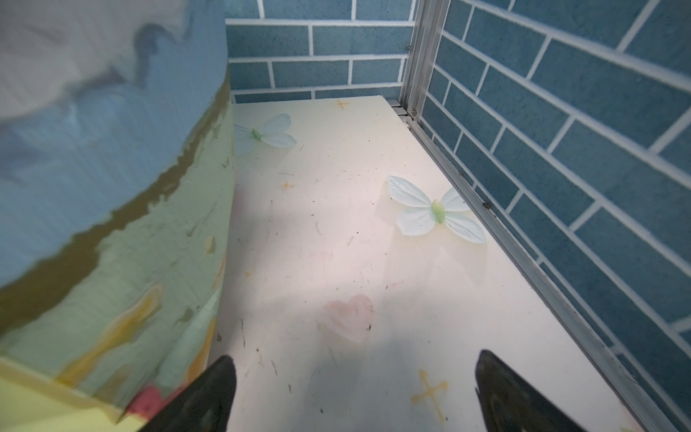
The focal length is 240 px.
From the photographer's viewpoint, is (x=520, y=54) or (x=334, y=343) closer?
(x=334, y=343)

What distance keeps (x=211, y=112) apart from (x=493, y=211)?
344 millimetres

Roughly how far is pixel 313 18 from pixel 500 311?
402 mm

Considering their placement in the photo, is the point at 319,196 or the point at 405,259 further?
the point at 319,196

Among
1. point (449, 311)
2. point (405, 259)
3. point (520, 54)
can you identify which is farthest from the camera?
point (520, 54)

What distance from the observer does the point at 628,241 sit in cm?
19.9

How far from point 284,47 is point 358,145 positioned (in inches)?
7.17

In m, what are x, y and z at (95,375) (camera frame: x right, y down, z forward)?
(-0.082, 0.045, 0.078)

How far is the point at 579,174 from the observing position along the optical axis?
225mm

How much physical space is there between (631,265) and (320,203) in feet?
0.886

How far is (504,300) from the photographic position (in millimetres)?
198

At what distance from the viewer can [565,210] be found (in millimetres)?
243

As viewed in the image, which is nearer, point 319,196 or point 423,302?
point 423,302

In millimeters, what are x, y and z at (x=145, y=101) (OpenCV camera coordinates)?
(-57, -33, 68)

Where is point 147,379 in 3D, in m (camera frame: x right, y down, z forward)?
(-0.083, 0.058, 0.098)

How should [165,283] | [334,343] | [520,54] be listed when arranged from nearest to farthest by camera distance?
[165,283], [334,343], [520,54]

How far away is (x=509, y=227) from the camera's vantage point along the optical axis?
12.26 inches

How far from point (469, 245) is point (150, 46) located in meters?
0.241

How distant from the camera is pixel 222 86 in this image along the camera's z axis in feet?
0.351

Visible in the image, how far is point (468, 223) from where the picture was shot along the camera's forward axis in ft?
0.813

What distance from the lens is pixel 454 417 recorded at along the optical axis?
0.146m

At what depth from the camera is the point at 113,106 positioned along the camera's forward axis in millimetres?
61

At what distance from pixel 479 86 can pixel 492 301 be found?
266 mm
